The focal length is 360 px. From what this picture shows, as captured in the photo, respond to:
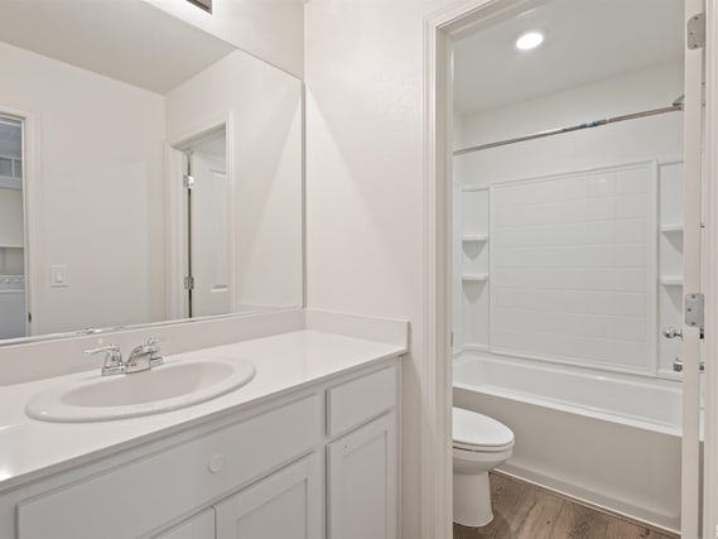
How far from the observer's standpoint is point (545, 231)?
2.56 metres

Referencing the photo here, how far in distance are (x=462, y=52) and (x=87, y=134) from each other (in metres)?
1.90

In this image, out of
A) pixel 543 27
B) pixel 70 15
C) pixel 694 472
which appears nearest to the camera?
pixel 694 472

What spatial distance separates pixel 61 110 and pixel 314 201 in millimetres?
920

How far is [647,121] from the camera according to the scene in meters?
2.18

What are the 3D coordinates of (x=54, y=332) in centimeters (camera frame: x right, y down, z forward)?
(-89, 18, 105)

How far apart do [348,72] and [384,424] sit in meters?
1.42

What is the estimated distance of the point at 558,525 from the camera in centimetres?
159

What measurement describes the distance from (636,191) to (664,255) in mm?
427

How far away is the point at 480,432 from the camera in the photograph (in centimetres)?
164

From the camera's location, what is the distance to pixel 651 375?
7.07 feet

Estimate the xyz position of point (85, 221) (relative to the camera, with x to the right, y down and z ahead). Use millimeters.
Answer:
(-848, -149, 1116)

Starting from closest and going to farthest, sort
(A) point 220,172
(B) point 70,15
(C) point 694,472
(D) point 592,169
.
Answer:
(C) point 694,472
(B) point 70,15
(A) point 220,172
(D) point 592,169

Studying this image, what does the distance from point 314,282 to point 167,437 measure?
3.33 ft

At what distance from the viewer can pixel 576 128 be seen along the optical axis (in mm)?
2017

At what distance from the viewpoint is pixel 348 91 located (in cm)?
152

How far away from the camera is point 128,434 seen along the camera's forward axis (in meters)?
0.67

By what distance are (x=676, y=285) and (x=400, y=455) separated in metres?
1.97

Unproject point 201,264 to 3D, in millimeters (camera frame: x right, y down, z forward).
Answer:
(-624, -20, 1420)

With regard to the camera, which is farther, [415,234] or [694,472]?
[415,234]

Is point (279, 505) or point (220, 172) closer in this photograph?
point (279, 505)

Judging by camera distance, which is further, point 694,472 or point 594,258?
point 594,258

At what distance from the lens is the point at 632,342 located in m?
2.23
